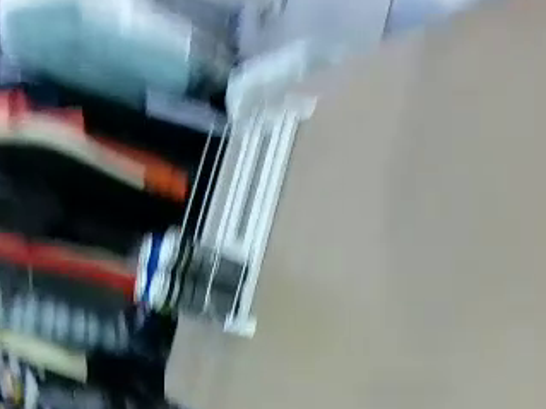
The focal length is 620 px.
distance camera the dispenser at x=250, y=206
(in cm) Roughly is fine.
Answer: The depth is 107 cm.
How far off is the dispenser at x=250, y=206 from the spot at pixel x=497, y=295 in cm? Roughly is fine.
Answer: Best guess: 58 cm.
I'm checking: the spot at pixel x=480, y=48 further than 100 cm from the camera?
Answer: nope
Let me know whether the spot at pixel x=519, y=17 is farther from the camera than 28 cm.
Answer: yep
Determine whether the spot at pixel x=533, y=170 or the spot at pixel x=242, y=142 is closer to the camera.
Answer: Closer: the spot at pixel x=533, y=170
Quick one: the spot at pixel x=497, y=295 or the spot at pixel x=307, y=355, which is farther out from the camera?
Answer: The spot at pixel x=307, y=355 is deeper.
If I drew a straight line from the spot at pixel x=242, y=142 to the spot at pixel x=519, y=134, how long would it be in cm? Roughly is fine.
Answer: Looks like 67 cm.
